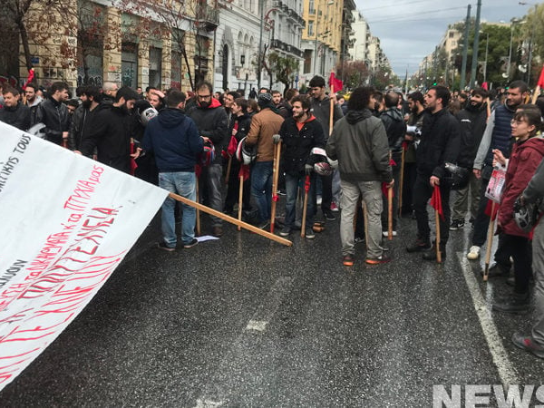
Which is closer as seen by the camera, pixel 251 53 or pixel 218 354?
pixel 218 354

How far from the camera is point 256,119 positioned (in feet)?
26.5

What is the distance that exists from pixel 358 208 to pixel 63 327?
4.73m

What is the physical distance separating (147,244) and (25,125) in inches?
101

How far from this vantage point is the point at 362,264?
6.68m

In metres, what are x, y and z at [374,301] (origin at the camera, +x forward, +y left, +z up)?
(5.44, -0.96, -0.91)

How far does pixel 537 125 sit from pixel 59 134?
6530 mm

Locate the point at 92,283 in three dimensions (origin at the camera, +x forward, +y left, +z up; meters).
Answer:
(4.31, 1.34, -0.59)

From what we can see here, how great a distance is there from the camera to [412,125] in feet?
30.1

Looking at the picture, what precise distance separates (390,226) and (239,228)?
6.99 feet

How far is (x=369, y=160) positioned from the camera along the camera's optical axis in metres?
6.39

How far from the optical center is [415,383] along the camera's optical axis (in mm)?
3867

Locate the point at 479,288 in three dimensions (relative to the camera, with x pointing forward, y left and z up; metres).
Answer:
(5.90, -2.10, -0.86)

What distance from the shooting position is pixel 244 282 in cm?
589

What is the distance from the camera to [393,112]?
8289mm

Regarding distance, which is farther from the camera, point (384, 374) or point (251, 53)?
point (251, 53)

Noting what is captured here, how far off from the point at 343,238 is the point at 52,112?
4.82 metres

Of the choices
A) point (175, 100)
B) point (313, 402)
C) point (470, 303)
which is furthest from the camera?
point (175, 100)

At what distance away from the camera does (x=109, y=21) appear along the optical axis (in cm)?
2371

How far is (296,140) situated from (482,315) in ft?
11.7

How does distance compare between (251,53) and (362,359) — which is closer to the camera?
(362,359)

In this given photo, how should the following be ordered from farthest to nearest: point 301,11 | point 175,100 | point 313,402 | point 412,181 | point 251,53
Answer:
point 301,11, point 251,53, point 412,181, point 175,100, point 313,402

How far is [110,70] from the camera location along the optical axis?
24.2 meters
